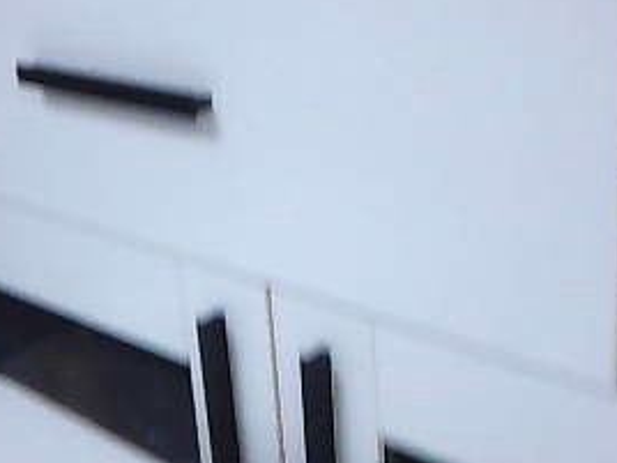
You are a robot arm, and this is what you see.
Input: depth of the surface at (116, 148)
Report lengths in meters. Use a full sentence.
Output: Along the camera's viewing axis, the surface at (116, 148) is 0.62 m out.
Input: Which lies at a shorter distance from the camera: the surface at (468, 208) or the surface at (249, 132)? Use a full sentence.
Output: Of the surface at (468, 208) and the surface at (249, 132), the camera is closer to the surface at (468, 208).
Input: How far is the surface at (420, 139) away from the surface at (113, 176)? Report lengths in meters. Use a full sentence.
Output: distance from the surface at (420, 139) to the surface at (113, 176) is roughly 0.23 m
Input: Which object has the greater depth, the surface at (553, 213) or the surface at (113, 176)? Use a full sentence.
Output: Measured from the camera, the farther of the surface at (553, 213) and the surface at (113, 176) is the surface at (113, 176).
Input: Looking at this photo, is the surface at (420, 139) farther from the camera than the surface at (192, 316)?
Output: Nope.
